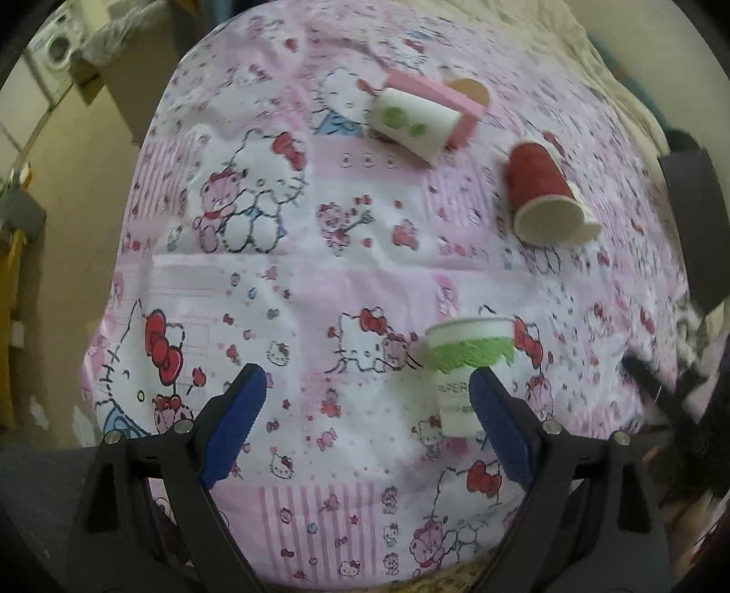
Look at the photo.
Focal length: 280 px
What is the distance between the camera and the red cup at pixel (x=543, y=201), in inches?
9.1 inches.
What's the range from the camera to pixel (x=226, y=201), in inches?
8.4 inches.
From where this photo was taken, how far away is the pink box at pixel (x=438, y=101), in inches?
10.0 inches.
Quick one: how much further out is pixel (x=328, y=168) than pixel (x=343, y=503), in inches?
3.9 inches.
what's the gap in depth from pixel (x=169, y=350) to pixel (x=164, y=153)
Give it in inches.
2.0 inches.
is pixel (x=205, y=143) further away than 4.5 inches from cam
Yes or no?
Yes.
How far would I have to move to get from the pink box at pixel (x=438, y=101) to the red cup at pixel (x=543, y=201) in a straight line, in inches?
6.2 inches.
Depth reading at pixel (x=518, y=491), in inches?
7.9 inches.
